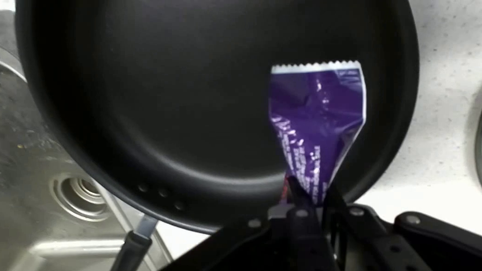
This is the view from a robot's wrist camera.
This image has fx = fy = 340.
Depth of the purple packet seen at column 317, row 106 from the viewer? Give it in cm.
That's 14.8 centimeters.

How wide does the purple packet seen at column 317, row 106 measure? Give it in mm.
Approximately 36 millimeters.

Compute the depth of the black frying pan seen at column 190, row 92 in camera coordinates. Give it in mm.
Around 302 millimeters.

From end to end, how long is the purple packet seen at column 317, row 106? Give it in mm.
Maybe 64 millimeters.

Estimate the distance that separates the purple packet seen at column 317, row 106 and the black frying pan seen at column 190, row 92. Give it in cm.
They're about 17.9 centimeters apart.

